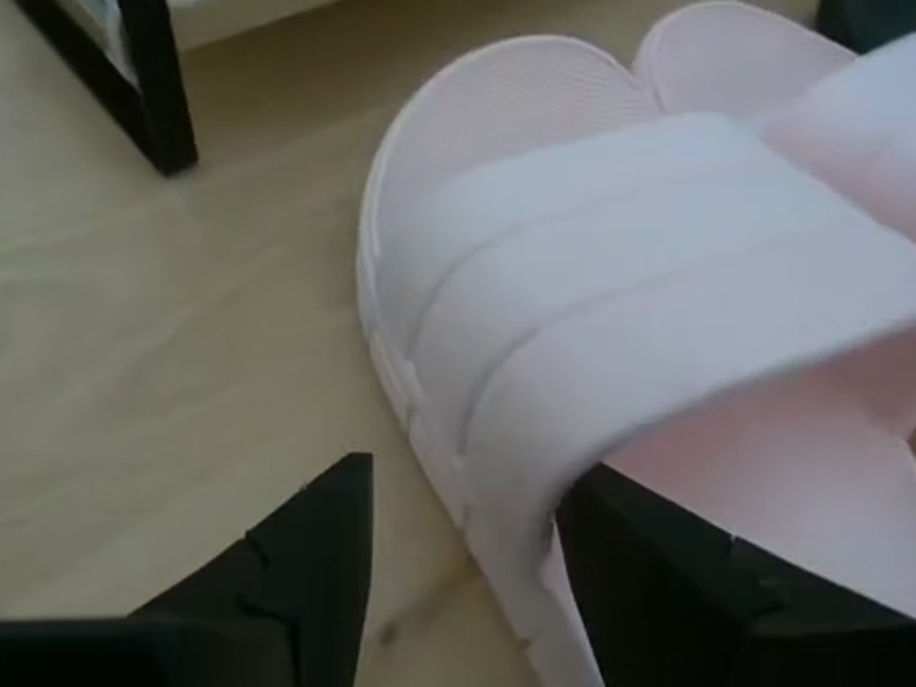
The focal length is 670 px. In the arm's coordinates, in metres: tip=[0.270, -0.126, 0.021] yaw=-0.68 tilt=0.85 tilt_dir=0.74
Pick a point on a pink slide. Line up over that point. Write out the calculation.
Pink slide: pixel (645, 311)
Where the gripper would land: (464, 498)
Gap right in the picture ≈ 0.025 m
Gap up in the picture ≈ 0.024 m
Picture right, in the arm's axes = (cos(yaw), sin(yaw)) = (cos(-0.68), sin(-0.68)) = (0.778, -0.629)
Picture up, in the arm's axes = (-sin(yaw), cos(yaw)) = (0.629, 0.778)
Move = gap right * picture right + gap up * picture up = 0.025 * (0.778, -0.629) + 0.024 * (0.629, 0.778) = (0.035, 0.003) m
Goal = tip + move = (0.270, -0.126) + (0.035, 0.003) = (0.305, -0.123) m
Distance to move = sqrt(0.035^2 + 0.003^2) = 0.035 m
Lined up before the move (within 0.02 m)? 0.035 >= 0.02, so no
